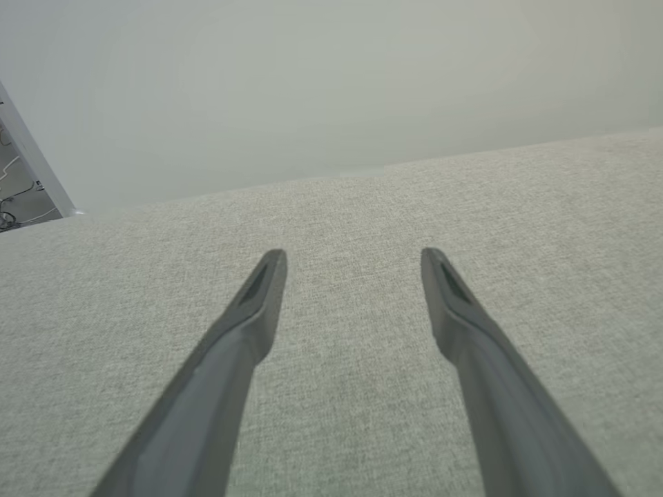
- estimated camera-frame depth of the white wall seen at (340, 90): 49.1 centimeters
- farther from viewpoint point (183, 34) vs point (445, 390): Point (183, 34)
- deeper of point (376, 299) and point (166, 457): Point (376, 299)
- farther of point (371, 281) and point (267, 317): Point (371, 281)
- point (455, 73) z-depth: 49.6 centimeters
